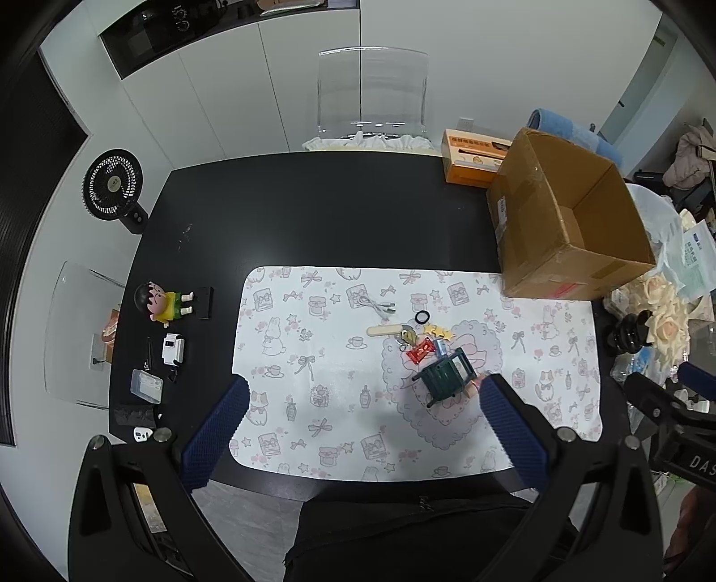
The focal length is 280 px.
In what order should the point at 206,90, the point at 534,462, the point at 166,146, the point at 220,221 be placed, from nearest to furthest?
the point at 534,462, the point at 220,221, the point at 206,90, the point at 166,146

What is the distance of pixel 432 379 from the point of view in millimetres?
406

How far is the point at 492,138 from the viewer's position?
1.767 feet

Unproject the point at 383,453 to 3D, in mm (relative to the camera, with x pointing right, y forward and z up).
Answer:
(31, 395, -256)

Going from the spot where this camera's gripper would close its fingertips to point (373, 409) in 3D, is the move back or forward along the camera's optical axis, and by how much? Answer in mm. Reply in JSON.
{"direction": "forward", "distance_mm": 289}

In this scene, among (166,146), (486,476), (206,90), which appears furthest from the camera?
(166,146)

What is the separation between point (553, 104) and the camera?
879 mm

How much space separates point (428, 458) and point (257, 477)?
0.295 m

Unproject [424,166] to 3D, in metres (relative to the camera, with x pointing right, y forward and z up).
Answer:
(0.139, 0.581, 0.301)

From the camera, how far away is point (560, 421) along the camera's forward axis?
1.297 feet

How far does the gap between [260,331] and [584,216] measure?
0.772 m

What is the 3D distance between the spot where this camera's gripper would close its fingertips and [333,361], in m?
0.327

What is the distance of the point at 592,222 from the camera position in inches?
18.47

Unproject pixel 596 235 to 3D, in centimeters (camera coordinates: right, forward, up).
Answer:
(54.0, 45.8, 14.1)

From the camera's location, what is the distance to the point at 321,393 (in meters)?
0.428

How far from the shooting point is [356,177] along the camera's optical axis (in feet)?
1.871

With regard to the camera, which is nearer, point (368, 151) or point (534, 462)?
point (534, 462)

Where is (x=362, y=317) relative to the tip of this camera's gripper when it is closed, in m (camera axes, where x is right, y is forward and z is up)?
(-0.003, 0.338, -0.001)

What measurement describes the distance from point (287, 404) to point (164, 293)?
31.6cm

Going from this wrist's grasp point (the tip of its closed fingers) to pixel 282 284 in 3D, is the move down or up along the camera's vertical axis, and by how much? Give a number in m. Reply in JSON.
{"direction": "up", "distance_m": 0.056}

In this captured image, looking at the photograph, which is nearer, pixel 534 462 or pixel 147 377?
pixel 534 462

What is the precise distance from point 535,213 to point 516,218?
6.0 centimetres

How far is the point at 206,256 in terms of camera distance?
1.686ft

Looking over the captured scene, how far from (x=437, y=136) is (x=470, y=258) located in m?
1.073

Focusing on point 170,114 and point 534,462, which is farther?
point 170,114

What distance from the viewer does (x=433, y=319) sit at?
1.531 feet

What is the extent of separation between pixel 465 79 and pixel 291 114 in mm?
837
